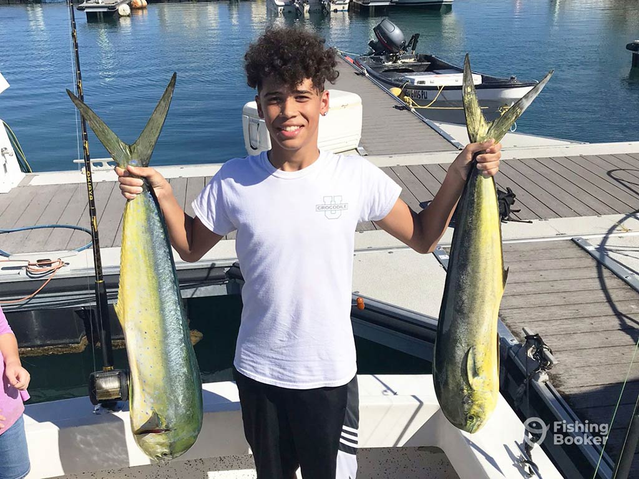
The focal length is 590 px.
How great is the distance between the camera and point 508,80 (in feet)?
40.3

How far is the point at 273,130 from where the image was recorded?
1.67 m

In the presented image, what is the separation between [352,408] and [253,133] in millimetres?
4736

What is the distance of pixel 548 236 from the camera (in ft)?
15.6

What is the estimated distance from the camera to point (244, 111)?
21.1 feet

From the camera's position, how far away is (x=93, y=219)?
264 centimetres

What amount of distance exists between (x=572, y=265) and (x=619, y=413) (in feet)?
4.98

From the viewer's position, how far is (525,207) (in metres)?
5.27

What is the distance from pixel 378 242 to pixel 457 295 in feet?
9.68

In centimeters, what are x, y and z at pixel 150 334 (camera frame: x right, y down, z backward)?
(-50, 28, -174)

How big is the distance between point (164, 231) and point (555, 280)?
326 centimetres

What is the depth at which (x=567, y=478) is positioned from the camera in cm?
303

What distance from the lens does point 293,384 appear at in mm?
1730

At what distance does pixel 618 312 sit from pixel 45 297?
4021 mm

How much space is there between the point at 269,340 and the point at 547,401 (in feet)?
6.80

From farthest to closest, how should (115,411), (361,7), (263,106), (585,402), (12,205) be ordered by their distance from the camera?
(361,7) → (12,205) → (585,402) → (115,411) → (263,106)

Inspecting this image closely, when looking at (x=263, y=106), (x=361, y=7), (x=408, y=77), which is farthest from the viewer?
(x=361, y=7)

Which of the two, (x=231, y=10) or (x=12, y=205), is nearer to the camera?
(x=12, y=205)

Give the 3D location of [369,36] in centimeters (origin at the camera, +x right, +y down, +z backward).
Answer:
(271, -1110, -3216)

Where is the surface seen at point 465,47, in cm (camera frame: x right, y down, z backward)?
(706, -932, -2848)

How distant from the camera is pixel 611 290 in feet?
13.4

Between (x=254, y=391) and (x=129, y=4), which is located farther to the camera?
(x=129, y=4)

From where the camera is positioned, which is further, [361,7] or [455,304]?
[361,7]
